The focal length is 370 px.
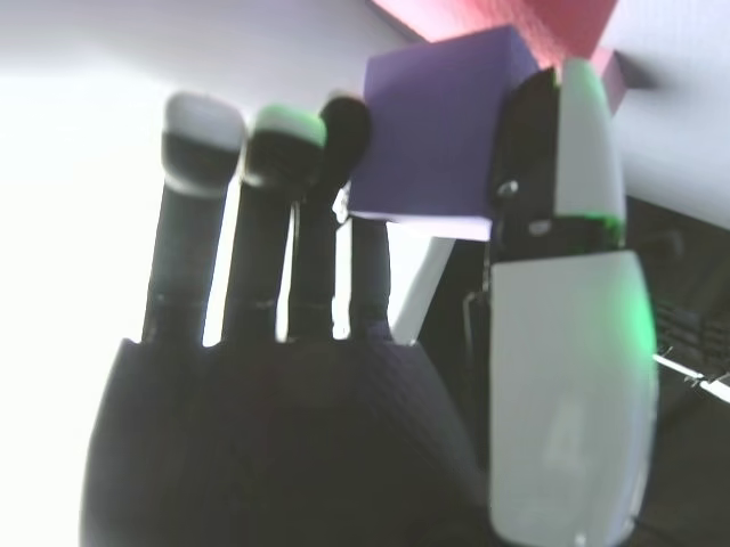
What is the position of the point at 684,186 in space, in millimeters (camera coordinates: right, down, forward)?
(398, -135, 432)

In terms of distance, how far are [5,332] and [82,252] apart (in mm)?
82

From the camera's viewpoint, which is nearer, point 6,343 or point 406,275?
point 6,343

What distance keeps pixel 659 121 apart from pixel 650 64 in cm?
10.3

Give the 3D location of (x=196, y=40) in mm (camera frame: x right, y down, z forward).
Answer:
(-117, -175, 240)

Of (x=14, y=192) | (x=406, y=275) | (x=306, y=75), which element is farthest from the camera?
(x=406, y=275)

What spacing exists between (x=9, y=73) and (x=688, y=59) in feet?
1.23

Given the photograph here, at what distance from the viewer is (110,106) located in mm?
229

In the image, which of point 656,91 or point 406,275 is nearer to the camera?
point 656,91

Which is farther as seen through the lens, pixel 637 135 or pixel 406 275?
pixel 406 275

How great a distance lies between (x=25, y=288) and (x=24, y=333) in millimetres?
39

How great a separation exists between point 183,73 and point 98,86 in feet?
0.18

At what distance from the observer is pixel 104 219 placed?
0.857 feet

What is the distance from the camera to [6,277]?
237mm

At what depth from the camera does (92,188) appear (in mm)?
247

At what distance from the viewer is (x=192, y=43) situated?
0.785 ft

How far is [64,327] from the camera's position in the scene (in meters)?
0.28

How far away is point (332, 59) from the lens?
1.016 feet

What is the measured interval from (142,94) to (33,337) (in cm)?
20.3

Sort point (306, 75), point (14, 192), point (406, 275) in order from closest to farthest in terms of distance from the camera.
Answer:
point (14, 192) → point (306, 75) → point (406, 275)

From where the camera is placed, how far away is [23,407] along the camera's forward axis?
28.8 centimetres

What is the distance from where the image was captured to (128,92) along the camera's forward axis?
0.759 feet

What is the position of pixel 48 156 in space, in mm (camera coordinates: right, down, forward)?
(-204, -88, 220)
